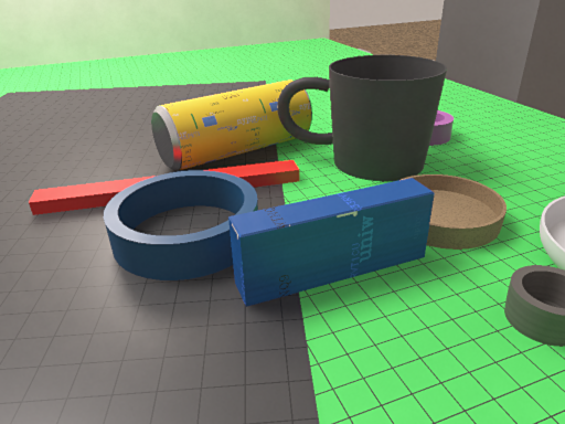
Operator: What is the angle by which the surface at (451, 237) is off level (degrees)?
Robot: about 88°
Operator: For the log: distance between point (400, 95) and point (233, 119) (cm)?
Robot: about 13 cm
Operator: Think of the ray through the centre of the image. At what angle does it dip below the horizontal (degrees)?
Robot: about 30°
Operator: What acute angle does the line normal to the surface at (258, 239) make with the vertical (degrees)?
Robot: about 89°
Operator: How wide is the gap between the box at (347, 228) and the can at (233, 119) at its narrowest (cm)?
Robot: about 14 cm
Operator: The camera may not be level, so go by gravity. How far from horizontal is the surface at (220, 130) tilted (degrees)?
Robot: about 76°
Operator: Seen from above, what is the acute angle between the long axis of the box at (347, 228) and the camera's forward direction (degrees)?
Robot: about 70°
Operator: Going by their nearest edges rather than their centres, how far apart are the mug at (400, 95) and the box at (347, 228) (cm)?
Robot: about 8 cm
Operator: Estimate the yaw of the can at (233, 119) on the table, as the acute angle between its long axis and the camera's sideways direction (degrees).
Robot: about 34°
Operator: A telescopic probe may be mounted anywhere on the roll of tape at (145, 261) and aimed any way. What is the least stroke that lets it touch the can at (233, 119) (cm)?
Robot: about 4 cm
